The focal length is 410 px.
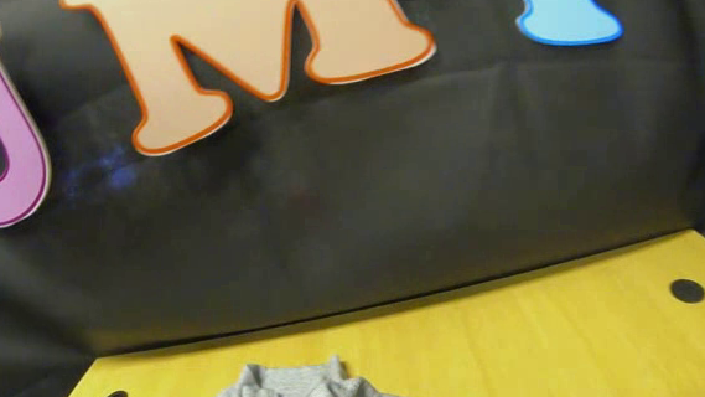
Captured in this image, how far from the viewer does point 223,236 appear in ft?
1.653

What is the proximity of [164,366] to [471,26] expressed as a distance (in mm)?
720

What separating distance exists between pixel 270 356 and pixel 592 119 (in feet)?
1.944

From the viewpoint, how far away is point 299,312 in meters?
0.550

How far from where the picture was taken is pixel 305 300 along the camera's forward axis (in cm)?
54.3

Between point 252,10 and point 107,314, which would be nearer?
point 252,10

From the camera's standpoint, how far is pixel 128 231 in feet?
1.578

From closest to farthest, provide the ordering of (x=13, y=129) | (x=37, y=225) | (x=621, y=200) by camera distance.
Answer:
(x=13, y=129)
(x=37, y=225)
(x=621, y=200)

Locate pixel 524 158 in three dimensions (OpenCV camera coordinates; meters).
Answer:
(0.222, -0.069, 0.484)

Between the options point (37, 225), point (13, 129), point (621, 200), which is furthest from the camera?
point (621, 200)

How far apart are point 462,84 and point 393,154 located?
0.134m

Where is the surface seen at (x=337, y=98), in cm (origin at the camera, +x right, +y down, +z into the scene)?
(-1.4, -13.5, 46.1)

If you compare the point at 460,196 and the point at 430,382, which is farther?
the point at 460,196

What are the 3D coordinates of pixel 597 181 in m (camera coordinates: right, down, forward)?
(0.346, -0.049, 0.490)

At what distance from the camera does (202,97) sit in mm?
440

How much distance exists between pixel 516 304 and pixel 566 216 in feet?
0.521

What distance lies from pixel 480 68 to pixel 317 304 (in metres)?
0.424

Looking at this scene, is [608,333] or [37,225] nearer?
[608,333]

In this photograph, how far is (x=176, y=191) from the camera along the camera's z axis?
0.476 metres

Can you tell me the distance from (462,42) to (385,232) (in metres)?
0.296

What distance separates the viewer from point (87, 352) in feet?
1.809

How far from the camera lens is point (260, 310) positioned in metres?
0.547

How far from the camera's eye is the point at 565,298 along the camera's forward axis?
46.7 cm
